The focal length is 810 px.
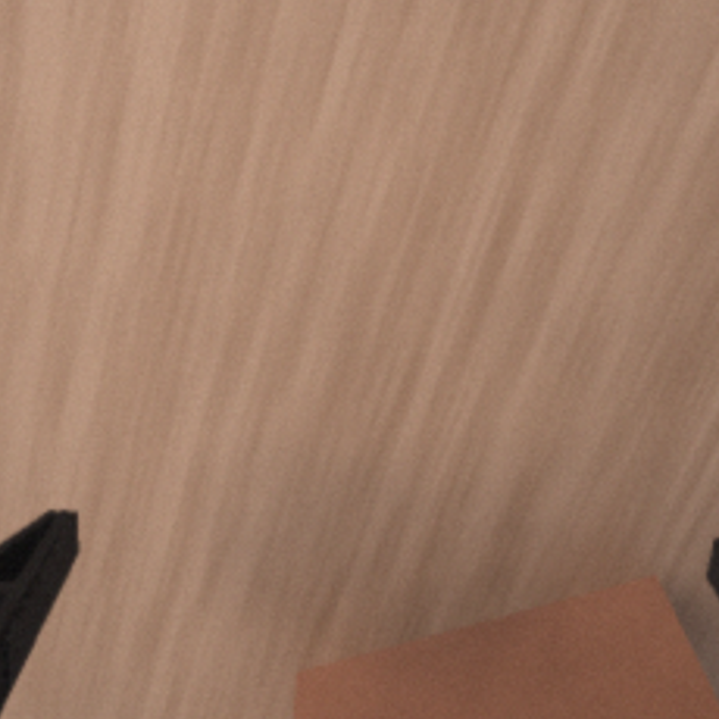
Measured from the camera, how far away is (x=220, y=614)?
16.6 cm

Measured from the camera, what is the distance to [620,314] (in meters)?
0.14

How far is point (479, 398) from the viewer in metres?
0.14

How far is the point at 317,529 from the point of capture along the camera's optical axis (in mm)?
157

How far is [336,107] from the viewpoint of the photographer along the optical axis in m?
0.12

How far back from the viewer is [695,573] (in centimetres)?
16.3

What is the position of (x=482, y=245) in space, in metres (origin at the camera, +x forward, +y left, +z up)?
(0.130, -0.020, 0.019)

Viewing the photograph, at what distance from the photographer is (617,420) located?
146 millimetres

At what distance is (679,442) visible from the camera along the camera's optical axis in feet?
0.49

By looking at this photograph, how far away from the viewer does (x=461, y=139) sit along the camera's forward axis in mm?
122
